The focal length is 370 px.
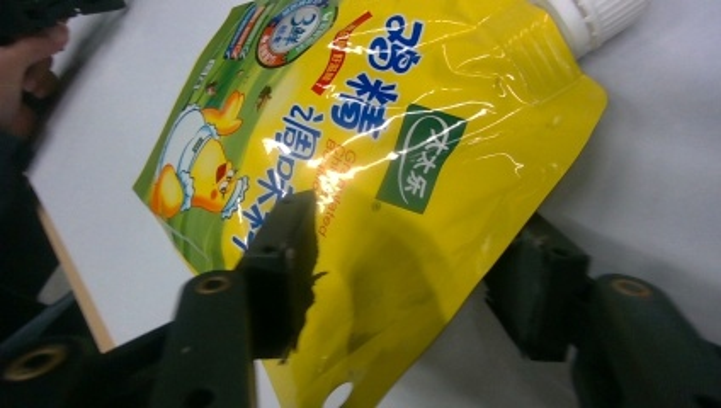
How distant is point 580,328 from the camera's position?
0.232ft

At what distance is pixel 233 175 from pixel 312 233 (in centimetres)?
6.8

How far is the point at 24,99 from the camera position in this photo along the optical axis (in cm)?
35.5

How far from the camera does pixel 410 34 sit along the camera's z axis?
13.0cm

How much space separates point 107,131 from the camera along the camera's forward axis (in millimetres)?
284

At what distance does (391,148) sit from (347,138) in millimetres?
16

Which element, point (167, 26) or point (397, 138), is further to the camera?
point (167, 26)

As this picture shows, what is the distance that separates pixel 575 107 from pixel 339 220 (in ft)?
0.237

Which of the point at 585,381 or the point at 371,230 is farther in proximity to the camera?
the point at 371,230

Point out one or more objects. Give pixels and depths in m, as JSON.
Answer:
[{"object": "white screw cap", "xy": [597, 19], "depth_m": 0.099}, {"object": "pouch", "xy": [383, 143], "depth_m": 0.119}]

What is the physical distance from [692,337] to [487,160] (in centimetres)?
6.2

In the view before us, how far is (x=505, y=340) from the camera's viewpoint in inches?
3.97

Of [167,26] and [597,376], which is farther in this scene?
[167,26]

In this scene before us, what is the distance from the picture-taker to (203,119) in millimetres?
173

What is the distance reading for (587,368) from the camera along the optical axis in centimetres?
6.7

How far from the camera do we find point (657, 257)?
8.9cm

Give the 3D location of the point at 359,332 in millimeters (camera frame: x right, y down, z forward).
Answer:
(0, 38, 109)

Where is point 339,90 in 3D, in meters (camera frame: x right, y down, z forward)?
(-0.007, -0.040, 0.130)
